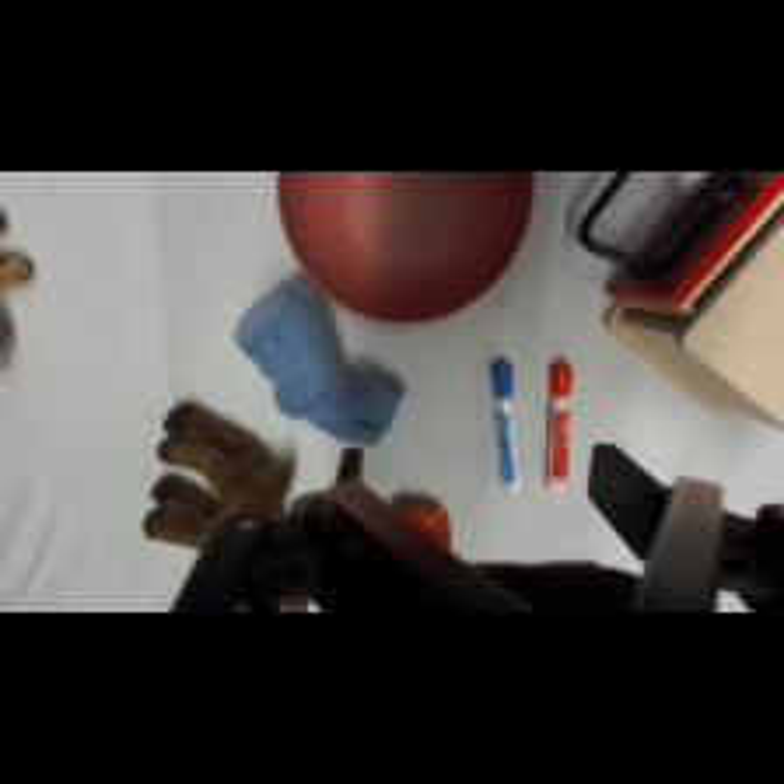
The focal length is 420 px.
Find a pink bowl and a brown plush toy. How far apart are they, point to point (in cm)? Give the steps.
Pink bowl: pixel (386, 246), depth ≈ 34.9 cm
Brown plush toy: pixel (239, 470), depth ≈ 36.0 cm
Gap across the image ≈ 22.5 cm
Depth gap = 36.0 - 34.9 = 1.1 cm
Total distance = sqrt(gap across the image^2 + depth gap^2) = sqrt(22.5^2 + 1.1^2) = 22.5 cm
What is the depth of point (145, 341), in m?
0.374
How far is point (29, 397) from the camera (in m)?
0.388
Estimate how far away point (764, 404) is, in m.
0.280
